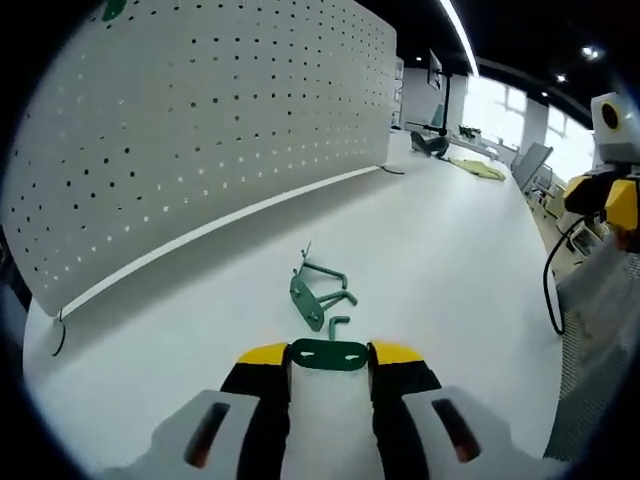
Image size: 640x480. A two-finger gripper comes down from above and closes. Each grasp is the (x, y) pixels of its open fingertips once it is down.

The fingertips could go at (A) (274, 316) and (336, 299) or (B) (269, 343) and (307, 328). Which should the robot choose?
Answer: A

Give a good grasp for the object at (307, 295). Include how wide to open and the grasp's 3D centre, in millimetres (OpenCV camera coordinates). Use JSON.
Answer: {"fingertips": [[281, 312], [323, 295]], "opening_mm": 35, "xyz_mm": [-17, 44, 154]}

